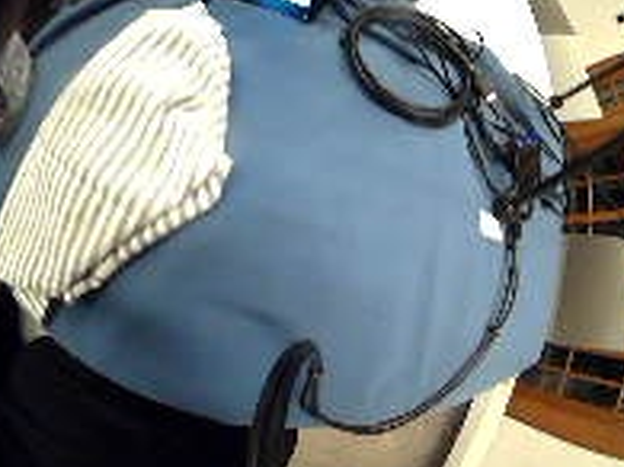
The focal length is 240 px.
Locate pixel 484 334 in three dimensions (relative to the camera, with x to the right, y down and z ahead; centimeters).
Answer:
(19.3, 12.0, 21.8)

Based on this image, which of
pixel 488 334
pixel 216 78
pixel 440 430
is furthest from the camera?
pixel 440 430

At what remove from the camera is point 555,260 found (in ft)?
0.860

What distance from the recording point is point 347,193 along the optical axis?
0.630 ft

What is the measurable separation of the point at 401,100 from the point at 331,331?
212 mm

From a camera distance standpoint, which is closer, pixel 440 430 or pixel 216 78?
pixel 216 78

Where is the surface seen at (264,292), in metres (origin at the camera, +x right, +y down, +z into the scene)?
(-0.036, 0.043, 0.177)

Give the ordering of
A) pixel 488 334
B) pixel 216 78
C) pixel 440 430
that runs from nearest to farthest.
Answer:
pixel 216 78 < pixel 488 334 < pixel 440 430

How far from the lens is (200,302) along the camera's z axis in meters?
0.168

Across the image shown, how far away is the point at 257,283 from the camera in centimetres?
17.6

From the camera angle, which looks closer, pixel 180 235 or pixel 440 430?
pixel 180 235

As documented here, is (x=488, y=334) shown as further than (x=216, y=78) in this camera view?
Yes

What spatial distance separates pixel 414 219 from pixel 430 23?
241 millimetres

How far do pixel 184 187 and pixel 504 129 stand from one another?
1.153 ft

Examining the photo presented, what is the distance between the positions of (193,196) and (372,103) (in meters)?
0.170

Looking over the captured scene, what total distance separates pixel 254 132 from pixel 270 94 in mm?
37

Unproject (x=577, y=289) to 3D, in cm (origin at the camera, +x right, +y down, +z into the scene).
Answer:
(97.3, 21.9, 53.4)

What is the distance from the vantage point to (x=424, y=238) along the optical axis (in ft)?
0.671

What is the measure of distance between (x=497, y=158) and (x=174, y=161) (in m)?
0.339

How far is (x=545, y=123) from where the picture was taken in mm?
272

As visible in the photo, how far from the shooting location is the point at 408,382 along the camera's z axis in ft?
0.642

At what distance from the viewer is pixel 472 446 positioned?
0.814 metres

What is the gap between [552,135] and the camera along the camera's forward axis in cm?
27.5
